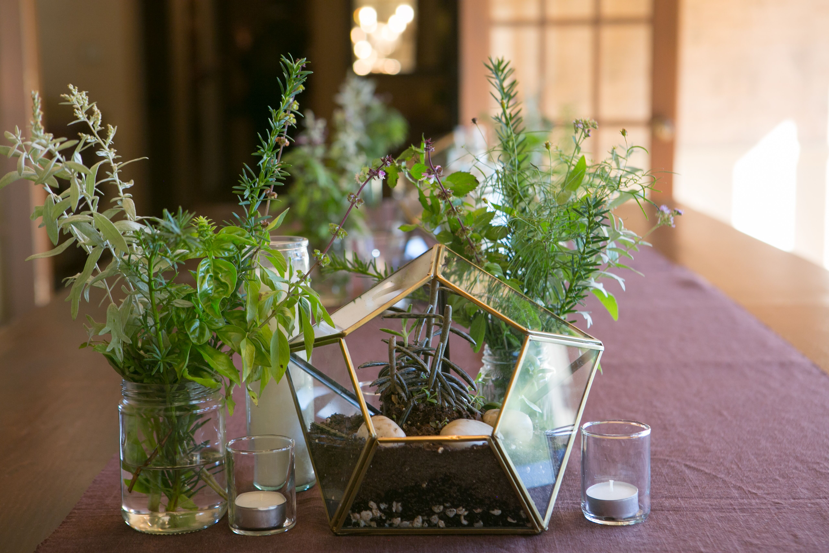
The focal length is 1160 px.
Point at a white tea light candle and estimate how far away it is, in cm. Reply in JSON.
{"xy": [259, 510], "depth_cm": 86.0}
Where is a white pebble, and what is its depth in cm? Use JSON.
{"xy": [382, 429], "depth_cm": 82.3}
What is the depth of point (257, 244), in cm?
84.2
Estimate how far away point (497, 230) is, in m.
0.953
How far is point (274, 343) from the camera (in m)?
0.836
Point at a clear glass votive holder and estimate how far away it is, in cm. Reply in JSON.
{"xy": [616, 472], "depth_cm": 87.6}
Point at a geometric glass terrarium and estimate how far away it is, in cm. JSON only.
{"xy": [424, 409], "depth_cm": 85.9}
